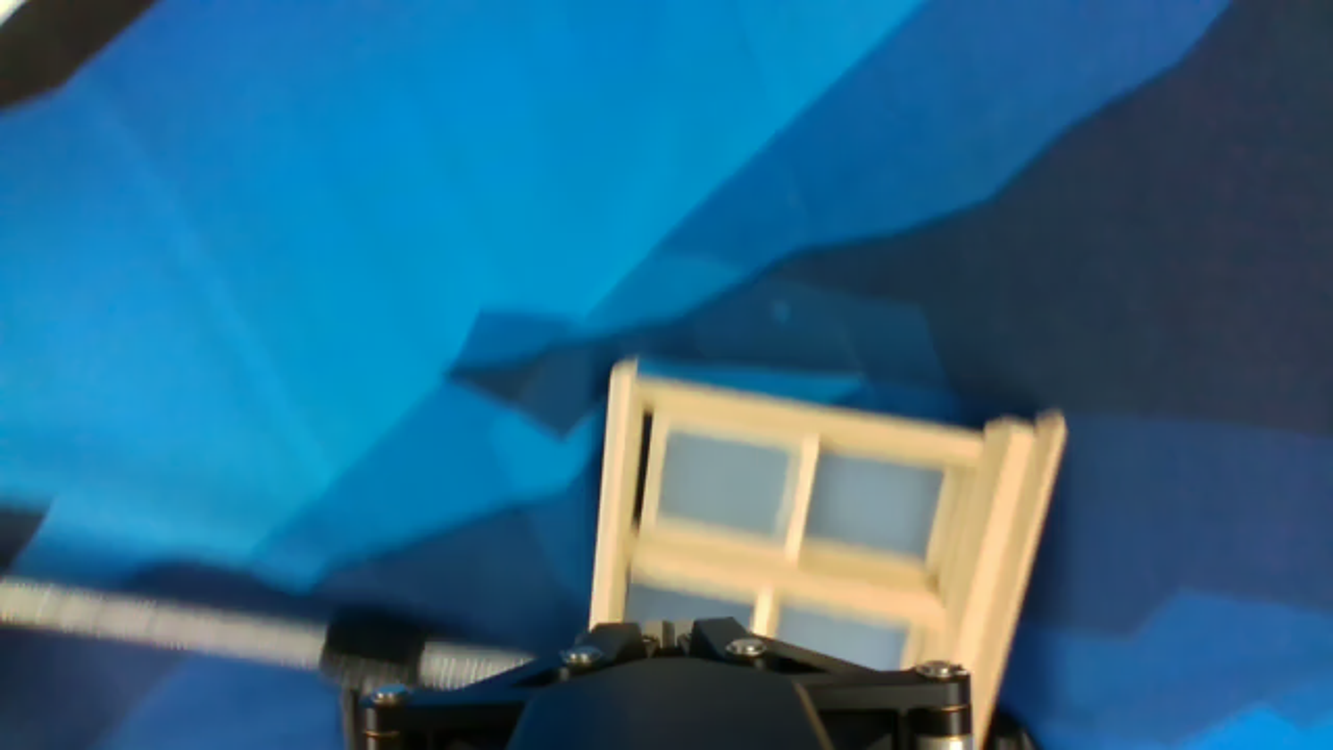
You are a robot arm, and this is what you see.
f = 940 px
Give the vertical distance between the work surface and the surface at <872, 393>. The surface at <872, 393> is 0.0 inches above the work surface.
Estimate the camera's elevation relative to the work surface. The lens's height over the work surface is 14.3 inches.
